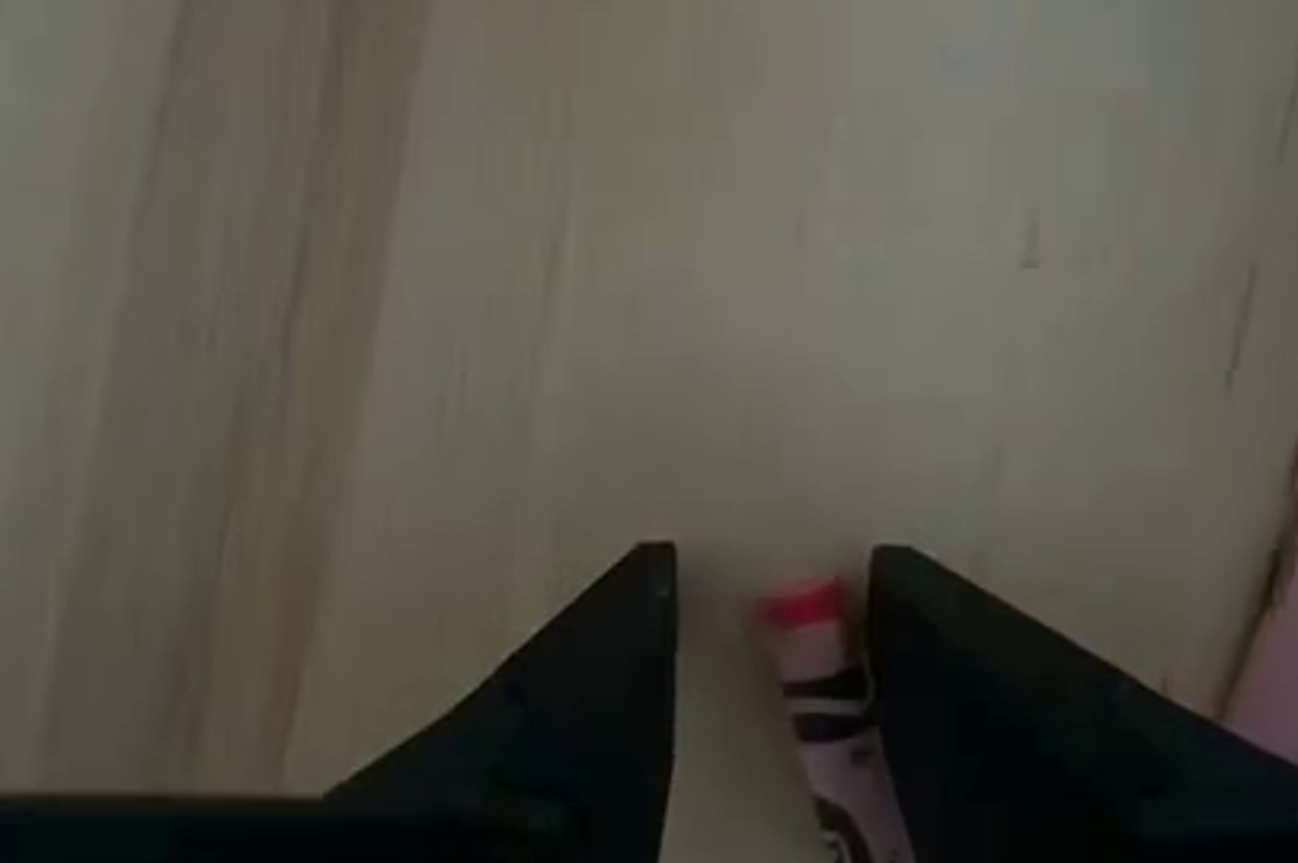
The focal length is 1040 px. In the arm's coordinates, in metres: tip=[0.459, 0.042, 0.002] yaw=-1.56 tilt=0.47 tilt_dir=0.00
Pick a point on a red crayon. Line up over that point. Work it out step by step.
Red crayon: pixel (826, 746)
Where the gripper would land: (783, 598)
Offset right in the picture ~ 0.004 m
Offset up in the picture ~ -0.015 m
Picture right, in the arm's axes = (cos(yaw), sin(yaw)) = (cos(-1.56), sin(-1.56)) = (0.011, -1.000)
Picture up, in the arm's axes = (-sin(yaw), cos(yaw)) = (1.000, 0.011)
Move = offset right * picture right + offset up * picture up = 0.004 * (0.011, -1.000) + (-0.015) * (1.000, 0.011) = (-0.015, -0.004) m
New position = tip + move = (0.459, 0.042) + (-0.015, -0.004) = (0.444, 0.038) m
Length of the move = sqrt((-0.015)**2 + (-0.004)**2) = 0.016 m
Lined up before moving (within 0.02 m)? 0.016 < 0.02, so yes
